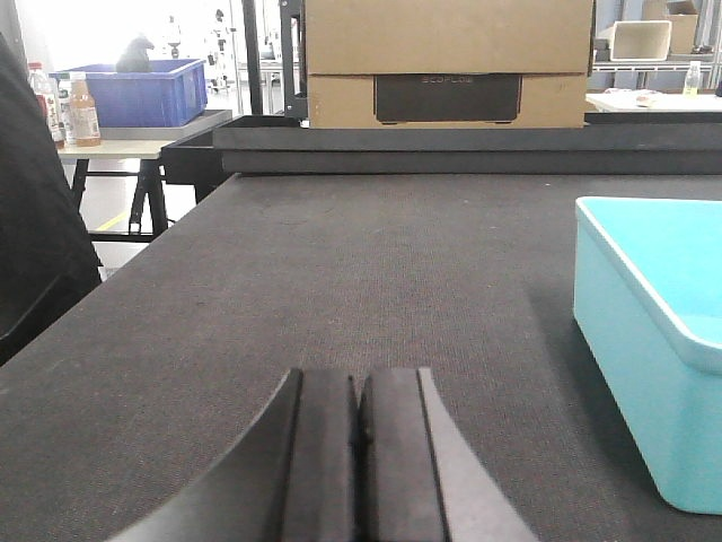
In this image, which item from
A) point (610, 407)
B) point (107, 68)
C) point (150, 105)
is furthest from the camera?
point (107, 68)

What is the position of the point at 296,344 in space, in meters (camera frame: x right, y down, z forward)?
(-0.042, 0.078, 0.447)

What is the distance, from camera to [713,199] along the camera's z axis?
0.769 metres

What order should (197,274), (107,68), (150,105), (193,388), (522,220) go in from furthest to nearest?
(107,68), (150,105), (522,220), (197,274), (193,388)

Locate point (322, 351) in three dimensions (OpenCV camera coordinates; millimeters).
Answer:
(-20, 82, 436)

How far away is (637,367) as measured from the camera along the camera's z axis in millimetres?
317

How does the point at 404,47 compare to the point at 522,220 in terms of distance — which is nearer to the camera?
the point at 522,220

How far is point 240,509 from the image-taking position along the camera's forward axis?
0.070 meters

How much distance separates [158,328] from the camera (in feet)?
1.581

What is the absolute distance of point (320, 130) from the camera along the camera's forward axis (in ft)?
3.100

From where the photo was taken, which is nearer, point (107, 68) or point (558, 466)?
point (558, 466)

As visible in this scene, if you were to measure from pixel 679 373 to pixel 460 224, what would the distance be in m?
0.463

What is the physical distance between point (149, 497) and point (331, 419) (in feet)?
0.850

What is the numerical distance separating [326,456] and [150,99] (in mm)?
1628

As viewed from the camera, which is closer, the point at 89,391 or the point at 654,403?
the point at 654,403

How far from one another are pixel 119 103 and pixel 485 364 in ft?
4.719

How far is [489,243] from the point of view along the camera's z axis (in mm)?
649

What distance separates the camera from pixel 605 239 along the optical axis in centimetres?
36.5

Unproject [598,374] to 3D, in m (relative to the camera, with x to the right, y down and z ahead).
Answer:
(0.178, 0.090, 0.398)

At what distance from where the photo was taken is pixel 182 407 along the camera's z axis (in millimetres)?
374

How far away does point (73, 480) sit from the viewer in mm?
315

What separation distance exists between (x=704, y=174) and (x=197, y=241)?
2.570ft

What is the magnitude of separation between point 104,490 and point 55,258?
717 mm
